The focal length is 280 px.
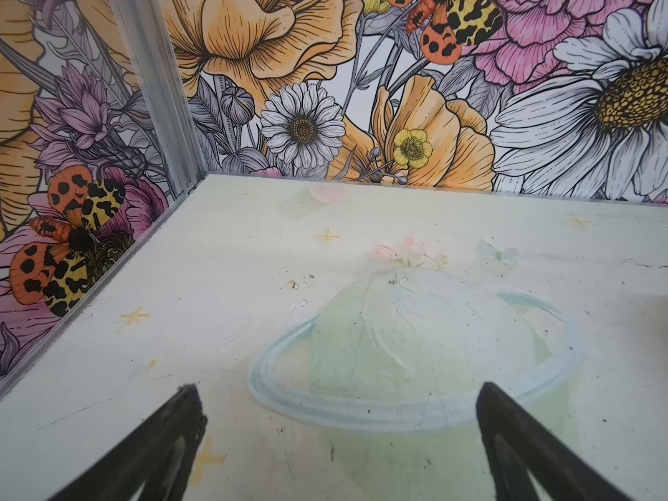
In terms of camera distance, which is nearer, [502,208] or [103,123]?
[103,123]

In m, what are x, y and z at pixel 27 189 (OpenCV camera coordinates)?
(-0.280, -0.052, 0.264)

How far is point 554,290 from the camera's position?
11.03 inches

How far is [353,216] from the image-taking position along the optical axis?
1.189ft

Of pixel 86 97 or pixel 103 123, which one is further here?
pixel 103 123

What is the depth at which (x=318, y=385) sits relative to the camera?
0.212 metres

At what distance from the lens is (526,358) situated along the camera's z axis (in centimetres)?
22.6

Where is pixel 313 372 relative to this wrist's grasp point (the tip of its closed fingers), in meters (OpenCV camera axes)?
(-0.018, 0.039, 0.124)

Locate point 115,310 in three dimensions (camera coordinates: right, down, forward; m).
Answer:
(-0.200, 0.051, 0.265)

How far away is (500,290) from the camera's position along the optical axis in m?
0.282

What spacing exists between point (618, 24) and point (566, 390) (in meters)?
0.389

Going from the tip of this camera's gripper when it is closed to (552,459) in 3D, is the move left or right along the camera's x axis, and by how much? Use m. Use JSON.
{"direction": "right", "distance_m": 0.047}

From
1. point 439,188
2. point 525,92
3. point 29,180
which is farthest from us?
point 439,188

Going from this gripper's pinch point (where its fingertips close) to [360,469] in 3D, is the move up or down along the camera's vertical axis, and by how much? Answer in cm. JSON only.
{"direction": "down", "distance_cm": 7.7}

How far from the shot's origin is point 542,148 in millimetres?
396

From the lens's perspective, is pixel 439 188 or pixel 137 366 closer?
pixel 137 366

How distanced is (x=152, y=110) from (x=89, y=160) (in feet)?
0.401

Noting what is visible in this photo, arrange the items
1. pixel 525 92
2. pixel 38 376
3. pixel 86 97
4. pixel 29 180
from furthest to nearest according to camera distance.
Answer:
pixel 525 92
pixel 86 97
pixel 29 180
pixel 38 376

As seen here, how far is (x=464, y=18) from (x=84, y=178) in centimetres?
46.8

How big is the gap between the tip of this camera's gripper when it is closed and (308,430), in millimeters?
116

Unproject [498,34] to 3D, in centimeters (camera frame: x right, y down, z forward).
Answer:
(20.0, -24.5, 32.9)

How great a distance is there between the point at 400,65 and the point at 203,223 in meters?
0.320

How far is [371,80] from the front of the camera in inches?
14.82

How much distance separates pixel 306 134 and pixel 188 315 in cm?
29.5

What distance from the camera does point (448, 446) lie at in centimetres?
18.2

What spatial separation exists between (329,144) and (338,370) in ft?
1.071

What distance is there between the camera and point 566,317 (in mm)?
255
